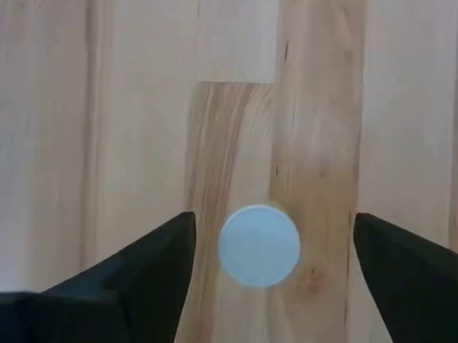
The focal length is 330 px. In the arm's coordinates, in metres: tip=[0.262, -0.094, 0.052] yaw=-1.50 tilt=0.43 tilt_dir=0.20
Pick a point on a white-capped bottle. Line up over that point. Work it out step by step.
White-capped bottle: at (259, 244)
Where the gripper would land: (276, 226)
Error right in the image: about -0.005 m
Error up in the image: about -0.005 m
Image right, in the arm's axes = (cos(yaw), sin(yaw)) = (cos(-1.50), sin(-1.50)) = (0.071, -0.997)
Image up, in the arm's axes = (-sin(yaw), cos(yaw)) = (0.997, 0.071)
Move = error right * image right + error up * image up = -0.005 * (0.071, -0.997) + (-0.005) * (0.997, 0.071) = (-0.005, 0.005) m
New position = tip + move = (0.262, -0.094) + (-0.005, 0.005) = (0.257, -0.089) m
Length of the move = sqrt((-0.005)^2 + 0.005^2) = 0.007 m
Lined up before moving (within 0.02 m)? 0.007 < 0.02, so yes
